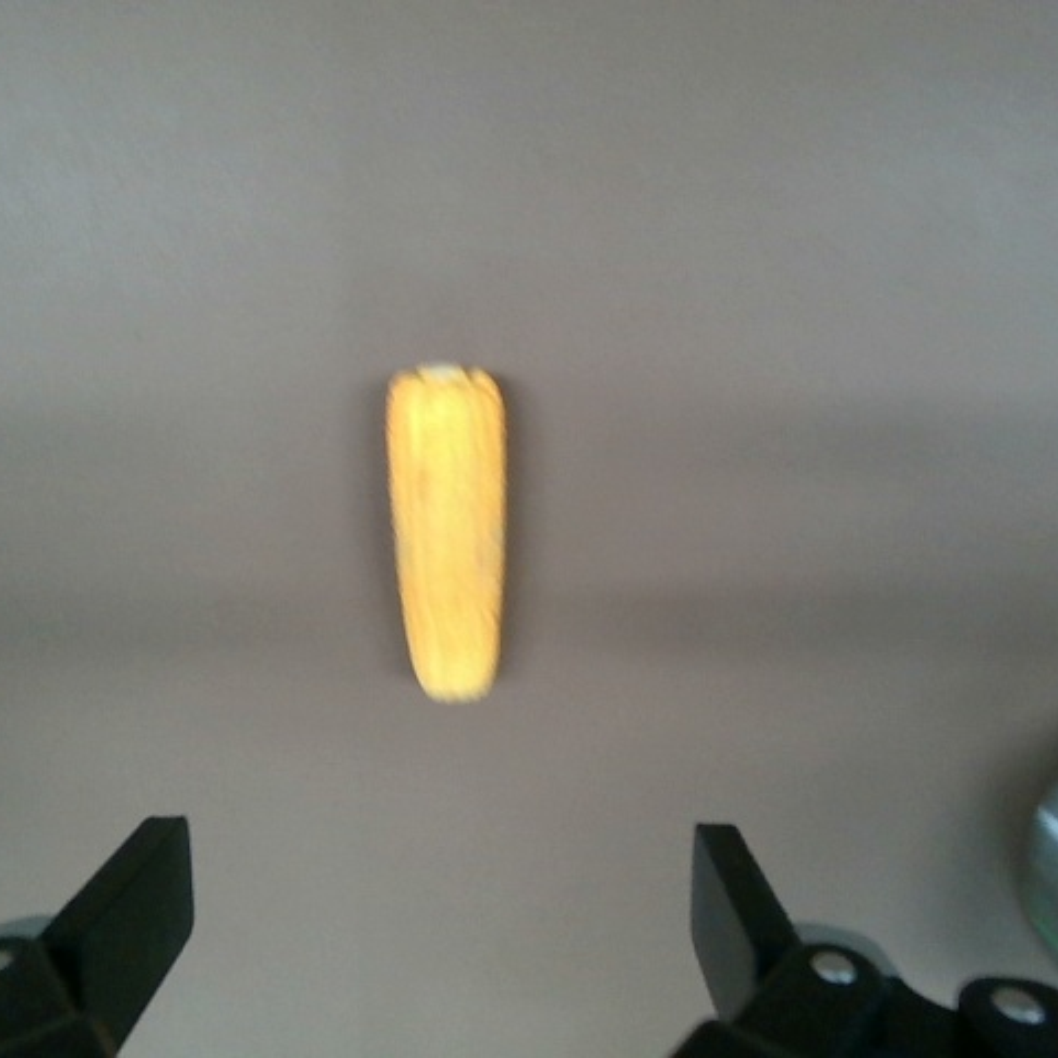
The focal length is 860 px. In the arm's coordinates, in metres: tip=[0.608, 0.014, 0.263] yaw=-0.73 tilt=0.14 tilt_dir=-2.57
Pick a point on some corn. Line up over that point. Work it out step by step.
Corn: at (444, 406)
Going straight down, the gripper lands at: (496, 538)
Error right in the image ≈ -0.021 m
Error up in the image ≈ 0.060 m
Image right, in the arm's axes = (cos(yaw), sin(yaw)) = (cos(-0.73), sin(-0.73)) = (0.745, -0.667)
Image up, in the arm's axes = (-sin(yaw), cos(yaw)) = (0.667, 0.745)
Move = error right × image right + error up × image up = -0.021 × (0.745, -0.667) + 0.060 × (0.667, 0.745) = (0.024, 0.059) m
Goal = tip + move = (0.608, 0.014) + (0.024, 0.059) = (0.632, 0.073) m
Distance to move = √(0.024² + 0.059²) = 0.064 m
Lined up to begin with (within 0.02 m)? 0.064 ≥ 0.02, so no
